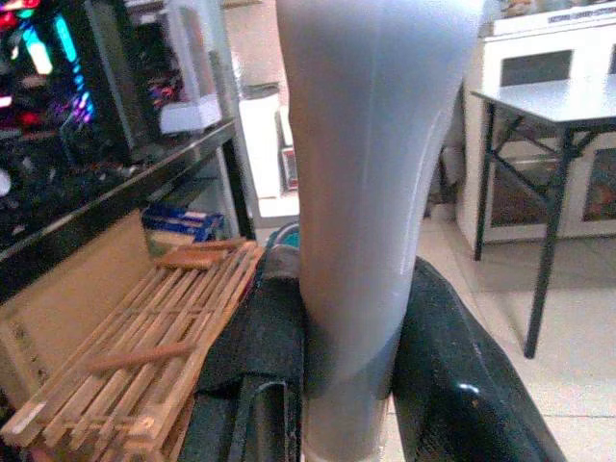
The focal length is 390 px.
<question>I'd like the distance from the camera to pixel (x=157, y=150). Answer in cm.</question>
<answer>That's 107.3cm.</answer>
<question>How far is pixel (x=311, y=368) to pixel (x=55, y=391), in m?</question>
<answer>They're about 0.717m apart.</answer>
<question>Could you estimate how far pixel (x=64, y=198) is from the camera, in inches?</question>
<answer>About 32.5in.</answer>
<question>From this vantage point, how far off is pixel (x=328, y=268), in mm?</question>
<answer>It's about 61mm away.</answer>
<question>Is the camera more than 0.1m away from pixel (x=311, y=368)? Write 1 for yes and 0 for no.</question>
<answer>0</answer>
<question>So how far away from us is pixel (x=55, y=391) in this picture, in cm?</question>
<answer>Its depth is about 62.0cm.</answer>
